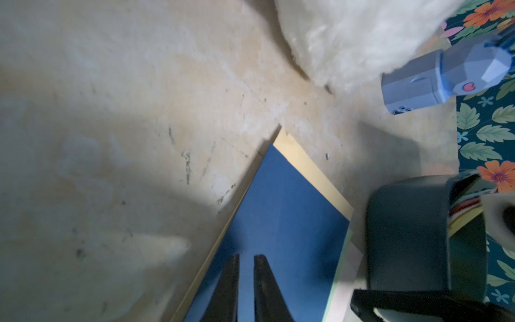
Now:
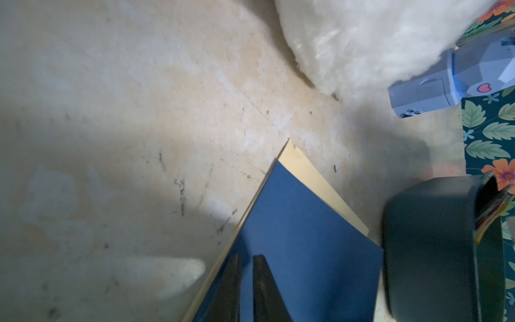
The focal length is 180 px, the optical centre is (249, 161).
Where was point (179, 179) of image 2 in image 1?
[185, 152]
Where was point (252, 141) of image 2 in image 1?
[251, 124]
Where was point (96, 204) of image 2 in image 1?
[116, 167]
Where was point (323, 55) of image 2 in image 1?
[314, 48]
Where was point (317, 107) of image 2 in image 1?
[311, 98]
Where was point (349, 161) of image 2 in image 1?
[340, 151]
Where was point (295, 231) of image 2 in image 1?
[287, 208]
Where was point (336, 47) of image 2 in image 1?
[326, 41]
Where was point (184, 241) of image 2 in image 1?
[188, 206]
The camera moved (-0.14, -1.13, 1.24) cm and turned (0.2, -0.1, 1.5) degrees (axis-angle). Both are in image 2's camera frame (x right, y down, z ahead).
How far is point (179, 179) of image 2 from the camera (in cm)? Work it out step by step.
Match in image 1: (185, 152)
Lens distortion: small
With the camera's turn undone = (185, 152) rotated by (-0.2, 0.1, -1.5) degrees = (185, 154)
Disparity in y = 154 - 179 = -25 px
Pixels from centre = 154 - 161 = -7 px
Depth = (focal length * move down - pixels from centre * move ahead) / disparity = (180 * (-1.13) - (-7) * 1.24) / (-25) = (-203.4 - (-8.68)) / (-25) = -194.72 / (-25) = 7.8 cm
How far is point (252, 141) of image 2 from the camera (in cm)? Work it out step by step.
Match in image 1: (251, 124)
Lens distortion: small
With the camera's turn undone = (251, 124) rotated by (-0.2, 0.1, -1.5) degrees = (250, 125)
Disparity in y = 125 - 141 = -16 px
Pixels from centre = 125 - 161 = -36 px
Depth = (focal length * move down - pixels from centre * move ahead) / disparity = (180 * (-1.13) - (-36) * 1.24) / (-16) = (-203.4 - (-44.64)) / (-16) = -158.76 / (-16) = 9.9 cm
